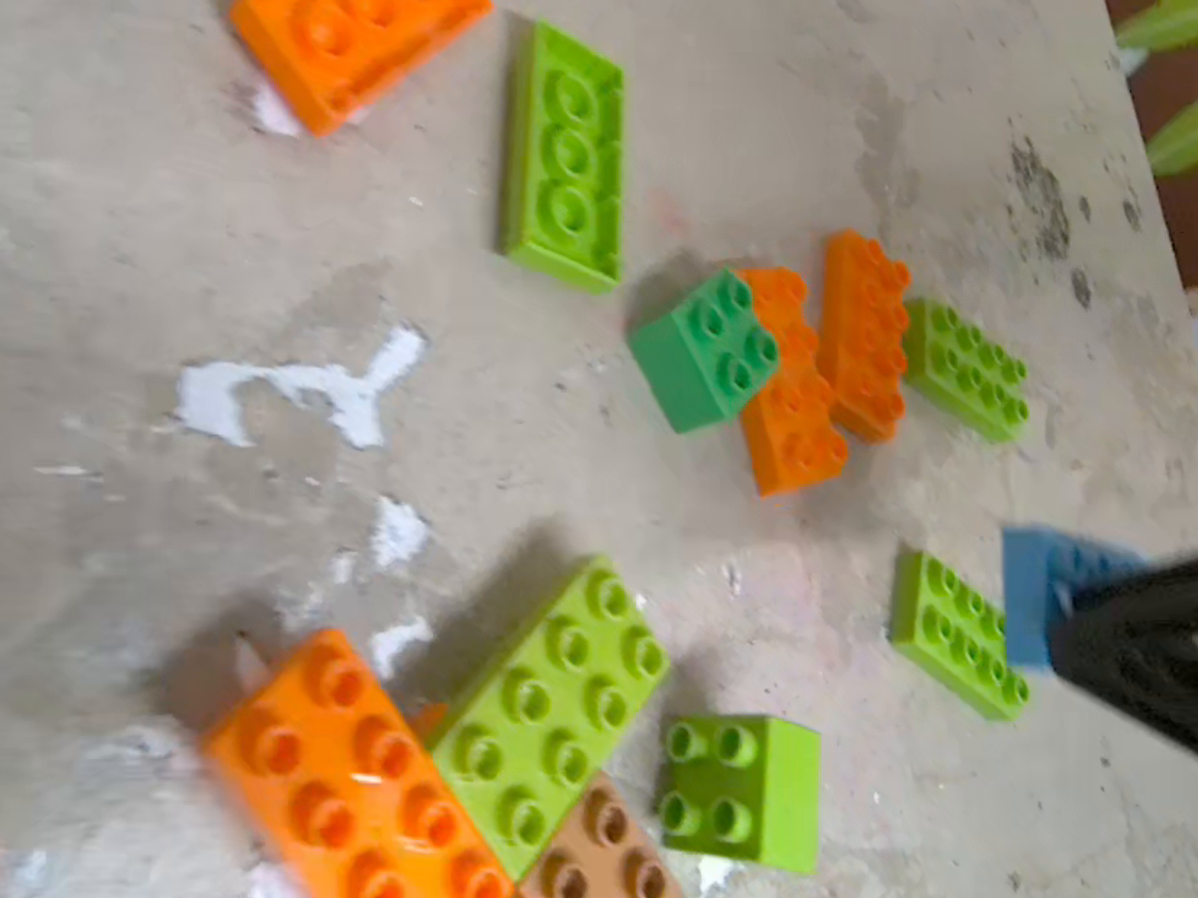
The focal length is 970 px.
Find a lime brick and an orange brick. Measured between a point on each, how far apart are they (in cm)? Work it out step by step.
Lime brick: pixel (743, 762), depth: about 23.2 cm
Orange brick: pixel (346, 19), depth: about 22.1 cm
Offset across the image: about 18.6 cm
Depth offset = 23.2 - 22.1 = 1.1 cm
Straight-line distance = sqrt(offset across the image^2 + depth offset^2) = sqrt(18.6^2 + 1.1^2) = 18.6 cm
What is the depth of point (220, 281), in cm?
20.5
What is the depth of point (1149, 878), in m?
0.40
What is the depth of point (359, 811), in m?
0.18
